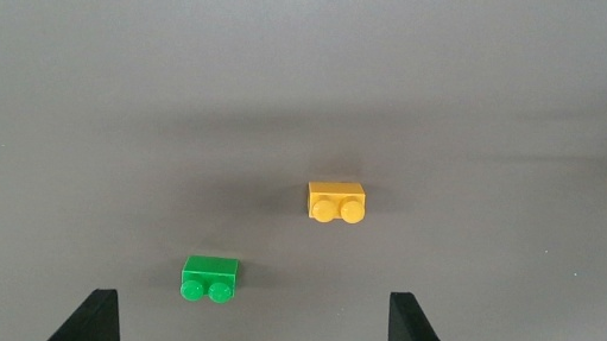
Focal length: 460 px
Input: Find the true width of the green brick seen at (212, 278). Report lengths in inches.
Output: 2.6 inches
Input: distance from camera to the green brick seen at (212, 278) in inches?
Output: 21.3 inches
